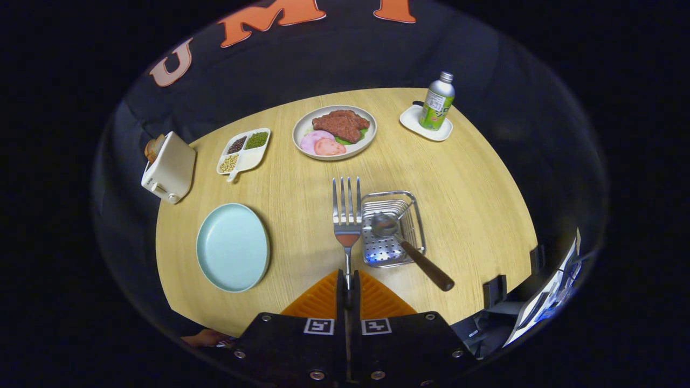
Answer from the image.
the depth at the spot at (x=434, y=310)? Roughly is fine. 22 cm
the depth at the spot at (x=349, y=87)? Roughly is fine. 57 cm
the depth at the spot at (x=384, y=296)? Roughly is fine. 10 cm
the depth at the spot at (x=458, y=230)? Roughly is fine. 28 cm
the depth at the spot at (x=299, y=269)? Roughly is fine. 28 cm
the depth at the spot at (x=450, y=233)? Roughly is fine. 28 cm
